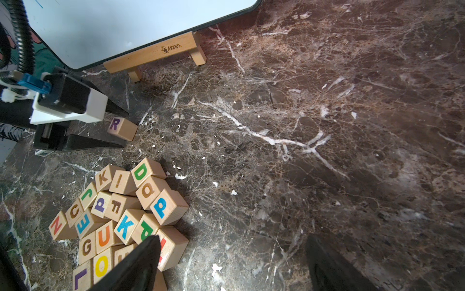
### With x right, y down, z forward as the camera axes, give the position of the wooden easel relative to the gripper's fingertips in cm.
(-6.8, -20.5, 15.5)

